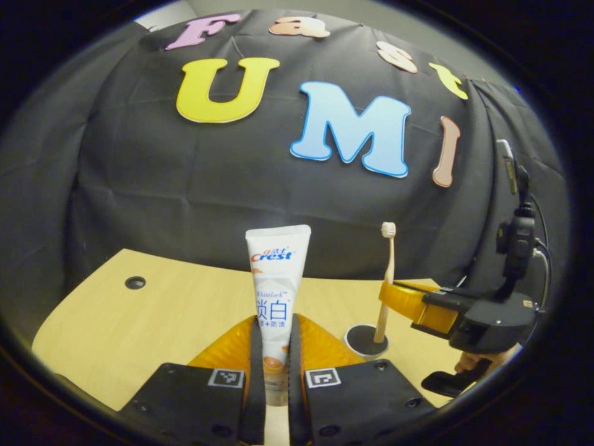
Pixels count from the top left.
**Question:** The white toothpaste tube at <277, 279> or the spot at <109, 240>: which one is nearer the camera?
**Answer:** white toothpaste tube at <277, 279>

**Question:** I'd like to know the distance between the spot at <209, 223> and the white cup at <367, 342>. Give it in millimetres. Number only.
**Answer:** 597

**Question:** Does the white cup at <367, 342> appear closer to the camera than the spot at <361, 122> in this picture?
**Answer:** yes

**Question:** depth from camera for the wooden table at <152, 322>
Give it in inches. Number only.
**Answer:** 11.5

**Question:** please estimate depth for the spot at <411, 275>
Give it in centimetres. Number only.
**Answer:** 79.0

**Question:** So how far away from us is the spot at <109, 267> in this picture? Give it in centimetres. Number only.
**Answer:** 39.0

